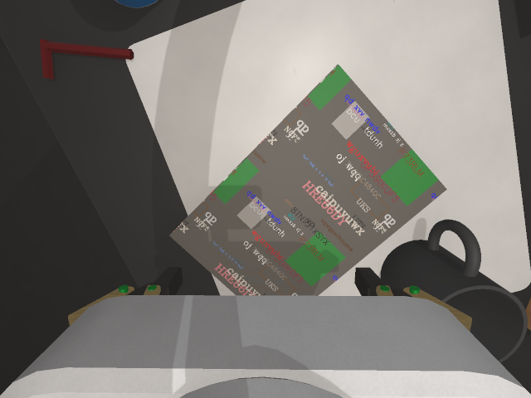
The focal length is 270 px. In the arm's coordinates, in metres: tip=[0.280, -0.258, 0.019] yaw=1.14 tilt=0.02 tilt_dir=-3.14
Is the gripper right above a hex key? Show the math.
Hex key: at (77, 50)
Spot straight below the gripper: (270, 219)
Error right in the picture ≈ -0.177 m
Error up in the picture ≈ 0.162 m
Picture right, in the arm's axes = (cos(yaw), sin(yaw)) = (cos(1.14), sin(1.14)) = (0.418, 0.909)
Picture up, in the arm's axes = (-sin(yaw), cos(yaw)) = (-0.909, 0.418)
Move = error right · picture right + error up · picture up = -0.177 · (0.418, 0.909) + 0.162 · (-0.909, 0.418) = (-0.221, -0.093) m
New position = tip + move = (0.280, -0.258) + (-0.221, -0.093) = (0.059, -0.351) m
Length of the move = √((-0.221)² + (-0.093)²) = 0.240 m
Lined up (within 0.02 m)? 0.240 ≥ 0.02, so no
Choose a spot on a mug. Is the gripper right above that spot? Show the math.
Mug: at (450, 279)
Spot straight below the gripper: (270, 219)
Error right in the picture ≈ 0.145 m
Error up in the picture ≈ -0.030 m
Picture right, in the arm's axes = (cos(yaw), sin(yaw)) = (cos(1.14), sin(1.14)) = (0.418, 0.909)
Picture up, in the arm's axes = (-sin(yaw), cos(yaw)) = (-0.909, 0.418)
Move = error right · picture right + error up · picture up = 0.145 · (0.418, 0.909) + (-0.030) · (-0.909, 0.418) = (0.088, 0.119) m
New position = tip + move = (0.280, -0.258) + (0.088, 0.119) = (0.368, -0.139) m
Length of the move = √(0.088² + 0.119²) = 0.148 m
Lined up (within 0.02 m)? 0.148 ≥ 0.02, so no
